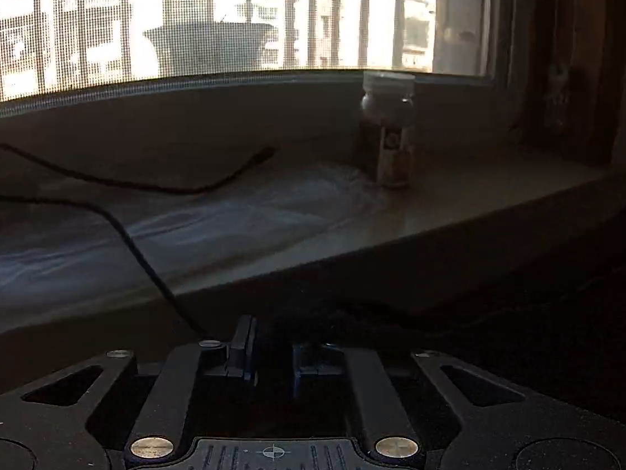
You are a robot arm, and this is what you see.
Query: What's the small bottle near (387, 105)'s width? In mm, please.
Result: 42 millimeters
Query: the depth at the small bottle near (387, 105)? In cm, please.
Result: 29.5 centimeters
